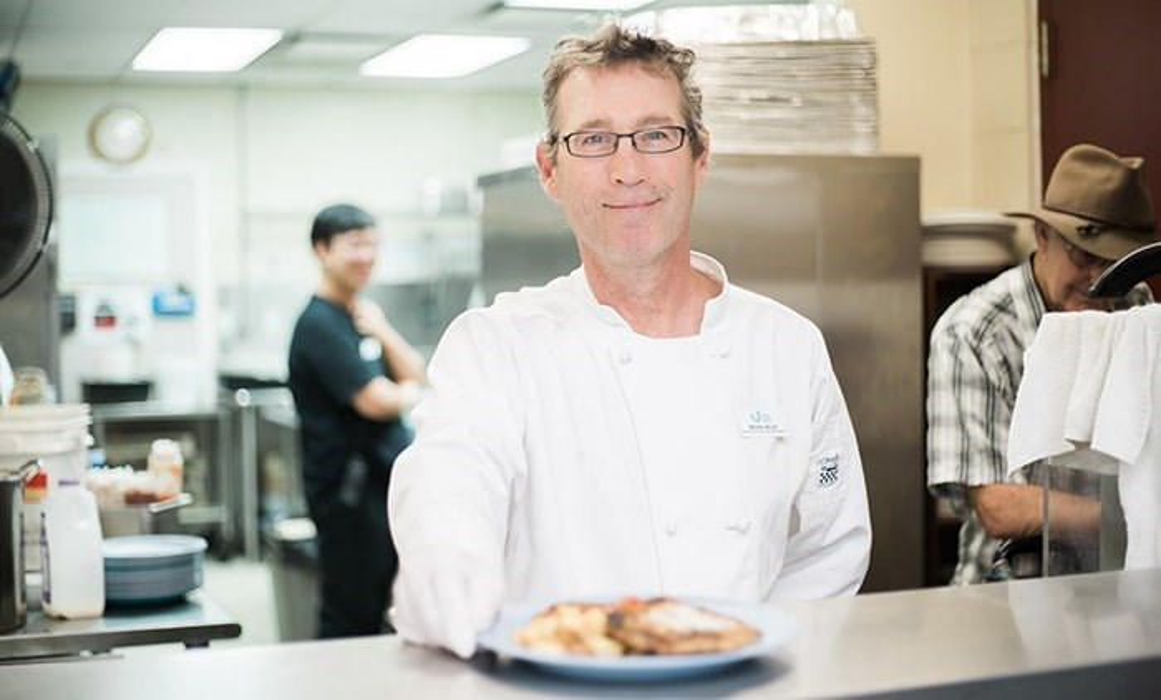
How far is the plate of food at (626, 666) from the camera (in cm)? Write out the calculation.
Endpoints: (477, 642), (795, 634)
True span ≈ 25.7 cm
Span in the image = √((795 − 477)² + (642 − 634)²) = 318 px
Focal length ≈ 1480 px
Depth = focal length × true span / span in the image = 1480 × 25.7 / 318 = 119.6 cm
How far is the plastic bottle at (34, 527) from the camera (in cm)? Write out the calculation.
Endpoints: (36, 470), (31, 572)
True span ≈ 21.3 cm
Span in the image = √((36 − 31)² + (572 − 470)²) = 102 px
Depth = focal length × true span / span in the image = 1480 × 21.3 / 102 = 309.1 cm
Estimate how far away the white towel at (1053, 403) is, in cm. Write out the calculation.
Endpoints: (1056, 313), (1013, 475)
True span ≈ 23.7 cm
Span in the image = √((1056 − 1013)² + (475 − 313)²) = 168 px
Depth = focal length × true span / span in the image = 1480 × 23.7 / 168 = 208.8 cm
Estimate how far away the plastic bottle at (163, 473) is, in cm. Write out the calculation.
Endpoints: (165, 438), (165, 500)
True span ≈ 15.4 cm
Span in the image = 500 − 438 = 62 px
Depth = focal length × true span / span in the image = 1480 × 15.4 / 62 = 367.6 cm
